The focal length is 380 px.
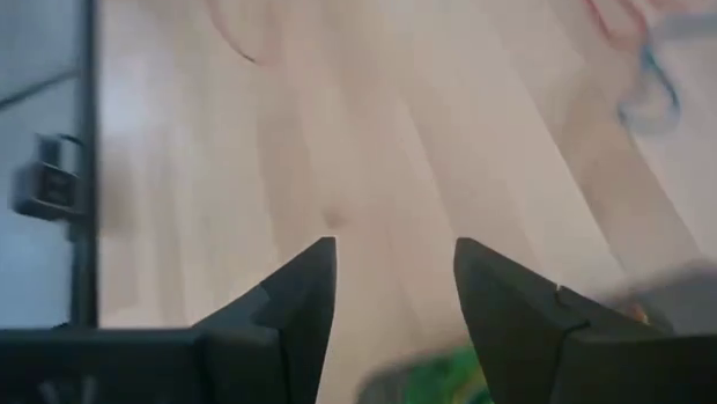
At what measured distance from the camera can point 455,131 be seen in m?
0.304

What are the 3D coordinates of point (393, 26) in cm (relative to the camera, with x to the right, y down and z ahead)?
(3.3, -16.5, 35.1)

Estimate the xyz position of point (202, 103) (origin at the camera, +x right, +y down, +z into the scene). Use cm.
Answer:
(-16.1, -10.2, 38.6)

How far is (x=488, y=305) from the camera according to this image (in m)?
0.085

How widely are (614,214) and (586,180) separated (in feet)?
0.097

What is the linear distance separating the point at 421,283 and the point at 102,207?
0.329 meters

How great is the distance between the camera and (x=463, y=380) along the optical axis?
0.743ft

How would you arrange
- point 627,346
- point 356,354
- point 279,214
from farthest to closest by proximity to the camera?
point 279,214, point 356,354, point 627,346

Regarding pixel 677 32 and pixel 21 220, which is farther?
pixel 21 220

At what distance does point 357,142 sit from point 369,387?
19.0 centimetres

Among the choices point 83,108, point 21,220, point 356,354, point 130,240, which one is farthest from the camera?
point 83,108

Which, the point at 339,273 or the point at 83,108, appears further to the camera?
the point at 83,108

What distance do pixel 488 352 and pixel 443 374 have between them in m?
0.172

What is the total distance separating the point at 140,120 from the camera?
15.88 inches

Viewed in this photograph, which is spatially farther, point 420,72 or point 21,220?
point 21,220

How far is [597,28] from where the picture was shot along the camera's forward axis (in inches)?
11.74

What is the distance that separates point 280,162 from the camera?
1.109ft

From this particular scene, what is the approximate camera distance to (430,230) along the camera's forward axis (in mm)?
284

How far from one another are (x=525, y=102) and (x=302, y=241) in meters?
0.210

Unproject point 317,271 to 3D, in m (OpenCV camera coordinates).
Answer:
(-0.009, 0.015, 0.082)

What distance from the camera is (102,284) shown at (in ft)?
1.151

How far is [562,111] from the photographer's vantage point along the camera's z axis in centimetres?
28.5

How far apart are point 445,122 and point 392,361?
18.9 centimetres
